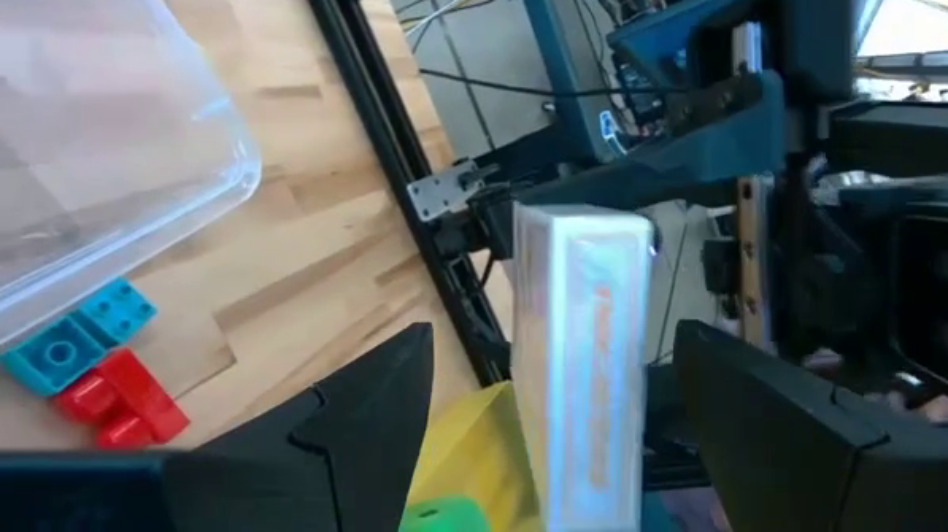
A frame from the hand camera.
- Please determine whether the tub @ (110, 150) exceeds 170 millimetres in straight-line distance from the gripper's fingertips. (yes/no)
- Yes.
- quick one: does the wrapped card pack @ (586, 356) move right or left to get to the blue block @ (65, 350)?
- Left.
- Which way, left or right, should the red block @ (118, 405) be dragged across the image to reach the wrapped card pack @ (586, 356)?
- Right.
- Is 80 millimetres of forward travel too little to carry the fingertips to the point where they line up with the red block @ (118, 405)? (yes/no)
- Yes.
